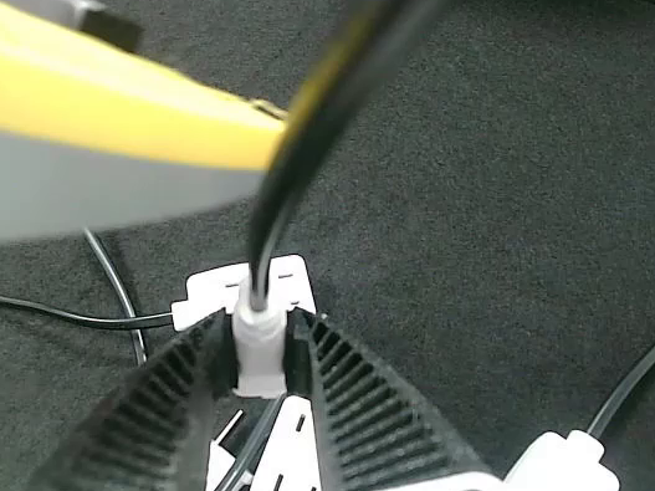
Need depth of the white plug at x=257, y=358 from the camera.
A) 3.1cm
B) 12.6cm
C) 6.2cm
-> B
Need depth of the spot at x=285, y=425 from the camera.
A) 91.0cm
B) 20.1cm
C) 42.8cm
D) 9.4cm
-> B
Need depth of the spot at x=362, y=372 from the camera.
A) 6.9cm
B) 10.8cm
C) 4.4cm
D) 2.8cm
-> B
